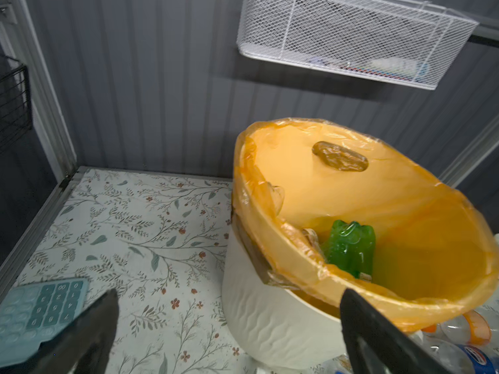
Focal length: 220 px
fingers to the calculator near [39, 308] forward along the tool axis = 17.3 centimeters
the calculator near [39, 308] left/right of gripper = left
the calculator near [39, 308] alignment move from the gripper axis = 30.0 centimeters to the left, then 25.0 centimeters down
